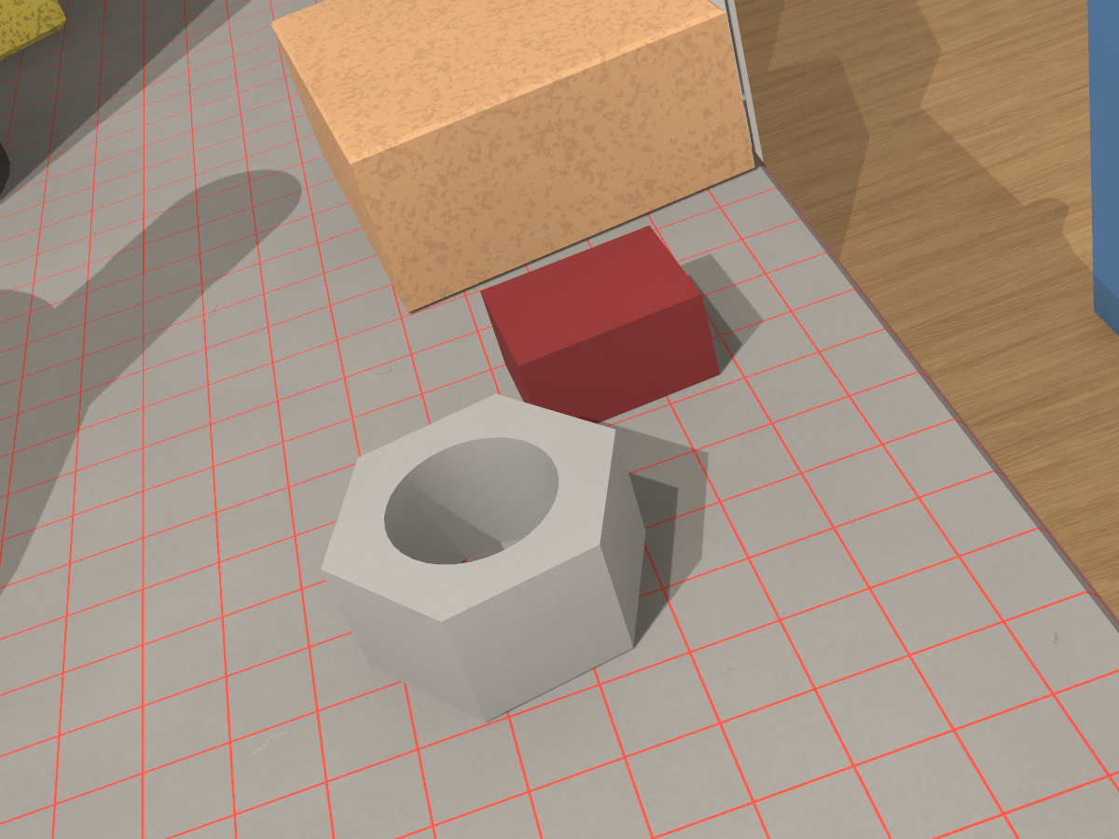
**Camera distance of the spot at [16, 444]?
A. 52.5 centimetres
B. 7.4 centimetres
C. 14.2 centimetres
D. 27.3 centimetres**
D.

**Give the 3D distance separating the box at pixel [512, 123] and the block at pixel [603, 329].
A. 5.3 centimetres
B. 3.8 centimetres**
A.

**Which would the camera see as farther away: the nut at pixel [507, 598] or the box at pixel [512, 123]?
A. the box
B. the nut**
A.

